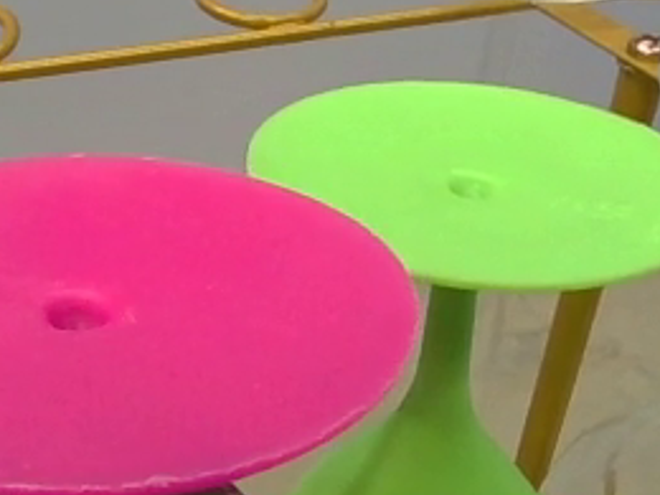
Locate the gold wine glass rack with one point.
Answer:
(90, 59)

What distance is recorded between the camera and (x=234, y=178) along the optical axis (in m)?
0.132

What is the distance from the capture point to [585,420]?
2.011ft

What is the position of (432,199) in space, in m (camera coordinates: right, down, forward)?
(0.016, -0.008, 0.168)

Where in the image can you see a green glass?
(483, 178)

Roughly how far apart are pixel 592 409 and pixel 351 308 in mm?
540

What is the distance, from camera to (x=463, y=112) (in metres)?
0.192

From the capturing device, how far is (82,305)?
10.7 centimetres

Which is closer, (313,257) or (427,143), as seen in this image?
(313,257)

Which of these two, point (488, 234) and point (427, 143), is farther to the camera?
point (427, 143)

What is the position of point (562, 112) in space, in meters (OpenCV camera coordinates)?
(0.042, -0.025, 0.191)

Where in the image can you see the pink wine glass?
(72, 318)

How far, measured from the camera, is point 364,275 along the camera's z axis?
114 mm

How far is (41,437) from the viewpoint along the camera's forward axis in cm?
8.5

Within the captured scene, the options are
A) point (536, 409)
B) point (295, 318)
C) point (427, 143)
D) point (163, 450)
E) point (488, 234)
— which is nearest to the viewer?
point (163, 450)

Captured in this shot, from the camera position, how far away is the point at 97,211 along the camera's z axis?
12.2cm

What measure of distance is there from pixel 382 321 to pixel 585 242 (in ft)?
0.203

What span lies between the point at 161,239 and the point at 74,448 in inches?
1.52

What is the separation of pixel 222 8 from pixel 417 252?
11.5 cm

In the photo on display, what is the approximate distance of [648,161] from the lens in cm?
17.6
